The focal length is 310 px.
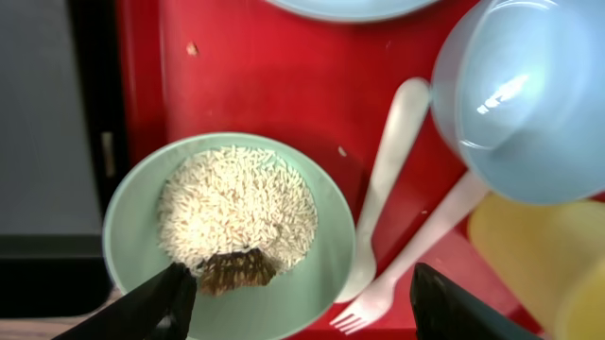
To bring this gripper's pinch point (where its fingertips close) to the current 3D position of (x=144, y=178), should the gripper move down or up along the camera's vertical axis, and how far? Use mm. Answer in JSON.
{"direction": "up", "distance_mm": 30}

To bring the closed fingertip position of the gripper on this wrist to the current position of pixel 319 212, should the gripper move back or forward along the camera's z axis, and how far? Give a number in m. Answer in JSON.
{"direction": "forward", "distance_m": 0.093}

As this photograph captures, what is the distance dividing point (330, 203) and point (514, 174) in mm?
102

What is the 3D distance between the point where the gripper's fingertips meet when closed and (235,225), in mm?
93

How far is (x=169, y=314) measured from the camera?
8.2cm

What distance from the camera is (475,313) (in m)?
0.063

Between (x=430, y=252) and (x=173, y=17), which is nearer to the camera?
(x=173, y=17)

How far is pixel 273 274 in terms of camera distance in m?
0.192

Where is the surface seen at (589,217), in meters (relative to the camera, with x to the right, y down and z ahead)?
(0.133, 0.022, 0.141)

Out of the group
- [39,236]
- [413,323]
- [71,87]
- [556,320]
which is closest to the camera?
[556,320]

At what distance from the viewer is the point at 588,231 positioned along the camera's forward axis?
0.442ft

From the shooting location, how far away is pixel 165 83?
16.8 cm

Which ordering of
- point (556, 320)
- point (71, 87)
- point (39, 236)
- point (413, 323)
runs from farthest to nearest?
point (413, 323), point (39, 236), point (71, 87), point (556, 320)

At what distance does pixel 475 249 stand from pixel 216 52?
21.6 centimetres

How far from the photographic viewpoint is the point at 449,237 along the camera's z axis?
8.46 inches

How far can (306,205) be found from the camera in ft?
0.616

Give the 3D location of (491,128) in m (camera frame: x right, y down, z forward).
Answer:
(0.117, -0.026, 0.189)

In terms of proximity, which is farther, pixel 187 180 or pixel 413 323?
pixel 413 323

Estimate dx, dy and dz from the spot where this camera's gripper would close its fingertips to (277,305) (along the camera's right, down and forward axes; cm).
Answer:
(-1.4, 4.6, 8.5)

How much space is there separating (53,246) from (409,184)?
0.759 ft

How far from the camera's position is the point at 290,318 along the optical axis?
17.2cm

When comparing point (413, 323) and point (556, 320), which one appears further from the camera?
point (413, 323)

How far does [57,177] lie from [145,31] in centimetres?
10.2

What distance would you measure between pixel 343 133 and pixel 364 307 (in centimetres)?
12.8

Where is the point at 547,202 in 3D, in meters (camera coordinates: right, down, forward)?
(0.121, 0.016, 0.150)

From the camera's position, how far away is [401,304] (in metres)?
0.229

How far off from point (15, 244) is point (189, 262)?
0.371 feet
